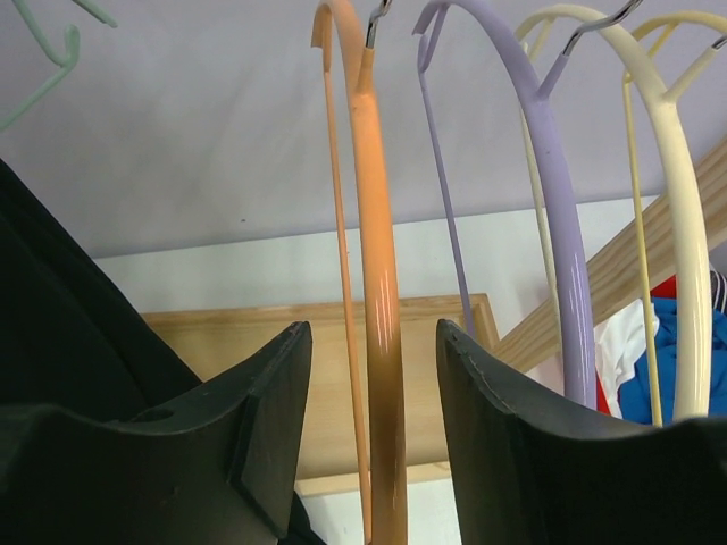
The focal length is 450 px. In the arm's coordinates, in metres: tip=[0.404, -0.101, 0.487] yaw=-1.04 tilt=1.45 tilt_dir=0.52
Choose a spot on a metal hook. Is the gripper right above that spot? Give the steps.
Metal hook: at (596, 25)
Where the gripper would land: (372, 330)
Gap right in the picture ≈ 0.100 m
Gap up in the picture ≈ 0.144 m
Picture right, in the arm's axes = (cos(yaw), sin(yaw)) = (cos(-1.04), sin(-1.04)) = (0.506, -0.862)
Picture up, in the arm's axes = (-sin(yaw), cos(yaw)) = (0.862, 0.506)
Move = gap right · picture right + gap up · picture up = 0.100 · (0.506, -0.862) + 0.144 · (0.862, 0.506) = (0.175, -0.013) m
Target = tip + move = (0.404, -0.101) + (0.175, -0.013) = (0.579, -0.114) m
Length of the move = √(0.175² + (-0.013)²) = 0.175 m
Lined up (within 0.02 m)? 0.175 ≥ 0.02, so no
